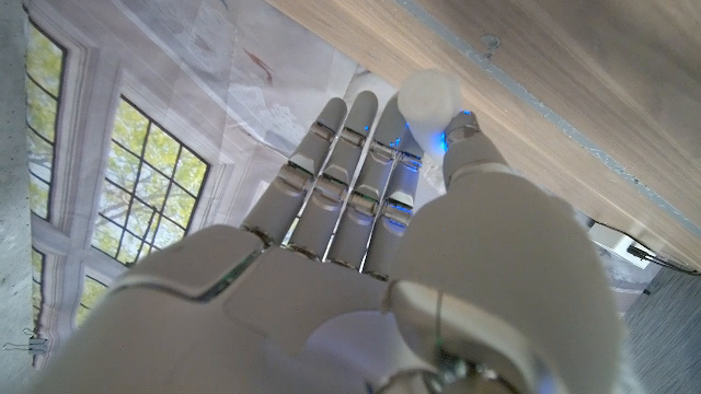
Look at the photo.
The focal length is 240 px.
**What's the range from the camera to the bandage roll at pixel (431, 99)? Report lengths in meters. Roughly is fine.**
I'd say 0.10 m.

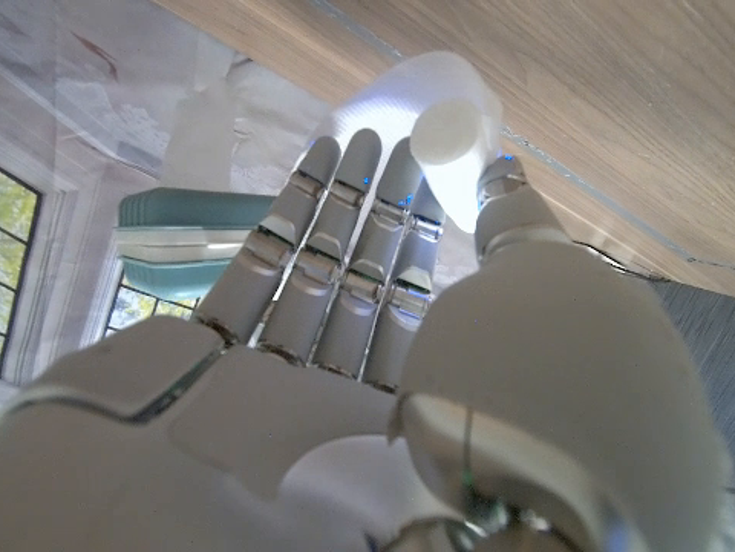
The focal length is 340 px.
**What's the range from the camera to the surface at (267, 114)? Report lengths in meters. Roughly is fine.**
I'd say 0.52 m.

